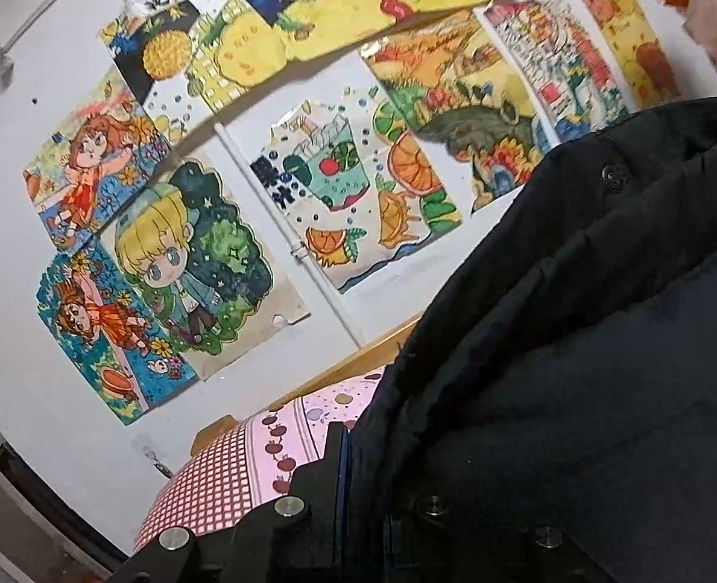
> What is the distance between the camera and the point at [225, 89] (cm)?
53.0 cm
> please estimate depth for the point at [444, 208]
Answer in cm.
64.0 cm
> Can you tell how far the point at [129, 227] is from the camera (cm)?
57.5 cm
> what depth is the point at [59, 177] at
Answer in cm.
52.6 cm
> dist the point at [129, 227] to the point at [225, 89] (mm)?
291 mm
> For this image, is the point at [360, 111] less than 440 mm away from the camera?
no
